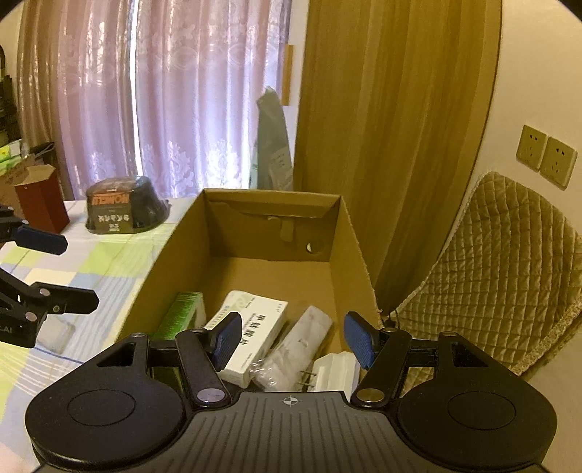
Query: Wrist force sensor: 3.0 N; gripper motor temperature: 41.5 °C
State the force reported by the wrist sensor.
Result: The wrist force sensor reads 3.0 N.
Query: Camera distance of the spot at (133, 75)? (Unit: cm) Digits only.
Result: 101.8
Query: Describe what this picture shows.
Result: A black gripper is in front of an open cardboard box holding a few small items, in a room with curtains and a mesh-backed chair.
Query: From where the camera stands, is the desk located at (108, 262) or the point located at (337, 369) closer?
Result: point located at (337, 369)
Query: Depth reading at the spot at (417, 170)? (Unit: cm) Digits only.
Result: 60.9
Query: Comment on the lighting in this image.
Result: The scene is well lit, with bright daylight coming through the pale curtains.
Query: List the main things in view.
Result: Cardboard box, green box, white box, clear plastic-wrapped item, table, curtains, mesh chair back, wall switch plates, black gripper
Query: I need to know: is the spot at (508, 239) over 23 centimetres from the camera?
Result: yes
